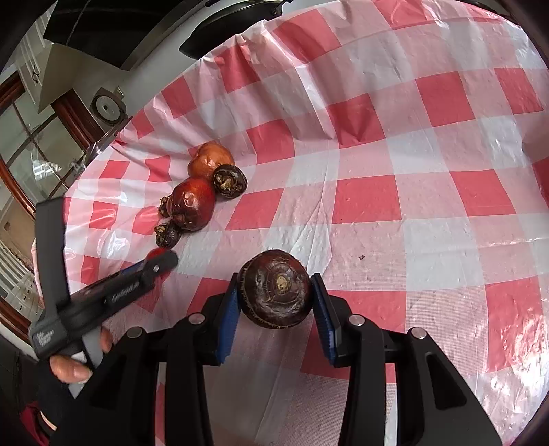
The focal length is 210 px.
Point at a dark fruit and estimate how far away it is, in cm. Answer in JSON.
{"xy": [275, 297], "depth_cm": 10.1}
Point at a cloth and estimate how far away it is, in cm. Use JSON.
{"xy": [384, 130], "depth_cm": 19.3}
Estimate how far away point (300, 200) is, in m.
0.202
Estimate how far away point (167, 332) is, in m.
0.071
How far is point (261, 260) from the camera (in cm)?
10.9
